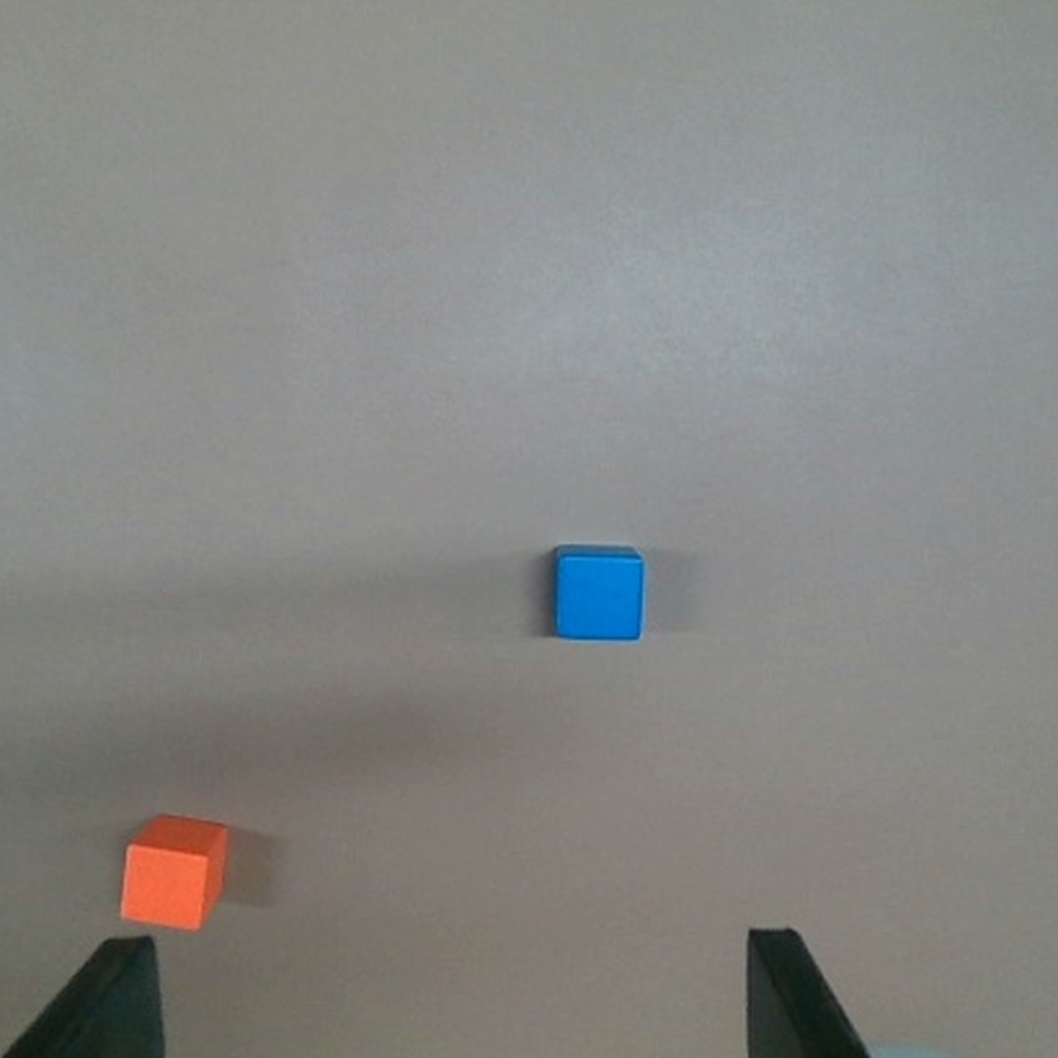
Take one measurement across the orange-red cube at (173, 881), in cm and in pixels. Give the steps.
True size ≈ 6.5 cm
Opposite edges: (168, 924), (181, 819)
Size in the image = √((181 - 168)² + (924 - 819)²) = 106 px
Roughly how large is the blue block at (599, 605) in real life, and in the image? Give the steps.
True size ≈ 5.2 cm
Opposite edges: (599, 548), (599, 638)
Size in the image = 638 - 548 = 90 px
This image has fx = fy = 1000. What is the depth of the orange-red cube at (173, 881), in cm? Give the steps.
Depth = focal length × true size / size in the image = 1000 × 6.5 / 106 = 61.3 cm
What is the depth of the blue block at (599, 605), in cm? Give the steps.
Depth = focal length × true size / size in the image = 1000 × 5.2 / 90 = 57.8 cm
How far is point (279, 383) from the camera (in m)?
0.606
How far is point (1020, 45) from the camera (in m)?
0.573
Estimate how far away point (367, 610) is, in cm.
62.9
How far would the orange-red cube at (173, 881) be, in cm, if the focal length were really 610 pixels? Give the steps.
Depth = focal length × true size / size in the image = 610 × 6.5 / 106 = 37.4 cm
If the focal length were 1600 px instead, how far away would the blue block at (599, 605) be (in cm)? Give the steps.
Depth = focal length × true size / size in the image = 1600 × 5.2 / 90 = 92.4 cm
